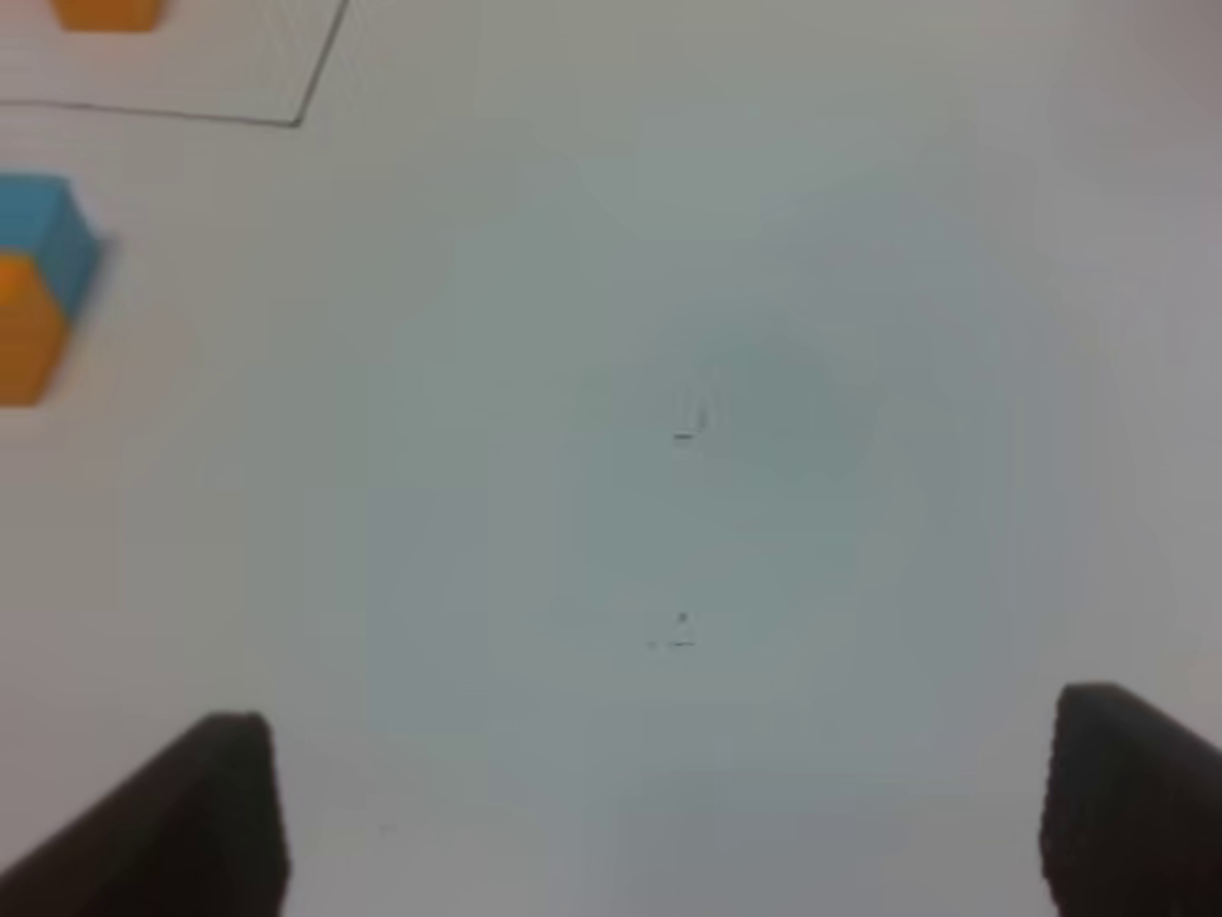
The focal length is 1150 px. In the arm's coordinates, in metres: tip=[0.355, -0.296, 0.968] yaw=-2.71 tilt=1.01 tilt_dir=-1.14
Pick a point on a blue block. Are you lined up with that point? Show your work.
Blue block: pixel (44, 228)
Where the gripper would land if it went straight down: below the image
Error right in the image ≈ -0.209 m
Error up in the image ≈ 0.276 m
Image right, in the arm's axes = (cos(yaw), sin(yaw)) = (cos(-2.71), sin(-2.71)) = (-0.908, -0.418)
Image up, in the arm's axes = (-sin(yaw), cos(yaw)) = (0.418, -0.908)
Move = error right × image right + error up × image up = -0.209 × (-0.908, -0.418) + 0.276 × (0.418, -0.908) = (0.305, -0.163) m
Target = tip + move = (0.355, -0.296) + (0.305, -0.163) = (0.660, -0.459) m
Length of the move = √(0.305² + (-0.163)²) = 0.346 m
Lined up (within 0.02 m)? 0.346 ≥ 0.02, so no
